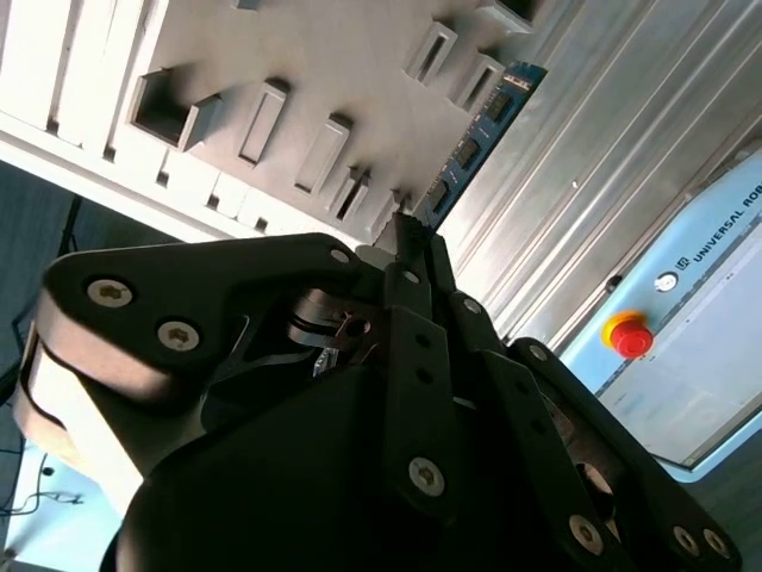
### How wide does the red button measure? No need to be exact.
Approximately 3 centimetres

### Please tell me the depth of the red button as seen from the camera. No need to be exact.
Approximately 36 centimetres

